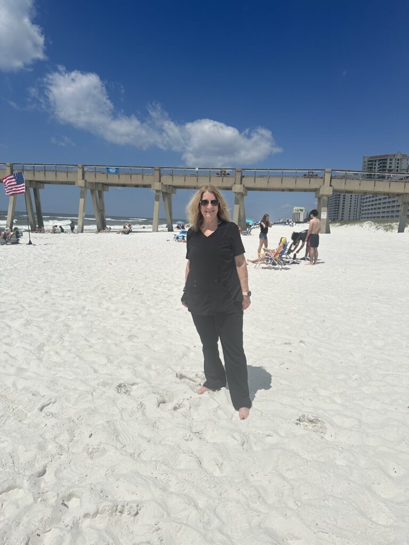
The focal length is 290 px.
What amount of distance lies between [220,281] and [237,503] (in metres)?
1.47

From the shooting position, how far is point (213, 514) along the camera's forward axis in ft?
5.53

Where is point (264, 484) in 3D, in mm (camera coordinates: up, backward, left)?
(-1369, -1894, -387)

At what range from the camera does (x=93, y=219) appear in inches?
2899

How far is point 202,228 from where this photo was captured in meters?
2.52

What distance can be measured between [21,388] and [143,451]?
1.48 metres

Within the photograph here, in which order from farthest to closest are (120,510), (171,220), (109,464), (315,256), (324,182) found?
1. (171,220)
2. (324,182)
3. (315,256)
4. (109,464)
5. (120,510)

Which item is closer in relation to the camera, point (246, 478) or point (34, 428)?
point (246, 478)

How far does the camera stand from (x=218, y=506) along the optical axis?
1.74 m

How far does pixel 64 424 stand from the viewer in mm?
2344

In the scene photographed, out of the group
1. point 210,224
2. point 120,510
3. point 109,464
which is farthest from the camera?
point 210,224

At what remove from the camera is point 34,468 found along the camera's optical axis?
1.93 m

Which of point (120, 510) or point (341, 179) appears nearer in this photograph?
point (120, 510)

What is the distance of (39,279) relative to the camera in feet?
24.9

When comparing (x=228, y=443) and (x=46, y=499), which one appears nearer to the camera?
(x=46, y=499)

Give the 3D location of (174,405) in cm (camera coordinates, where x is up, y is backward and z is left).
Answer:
(-122, -267, 27)

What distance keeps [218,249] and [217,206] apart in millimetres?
353

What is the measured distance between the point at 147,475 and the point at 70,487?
0.47 metres

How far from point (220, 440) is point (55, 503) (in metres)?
1.13

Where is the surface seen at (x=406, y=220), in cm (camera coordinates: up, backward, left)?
(497, -2778, -1913)

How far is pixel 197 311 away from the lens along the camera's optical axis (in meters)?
2.50

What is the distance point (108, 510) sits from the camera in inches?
66.5

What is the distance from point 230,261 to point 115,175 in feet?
98.1
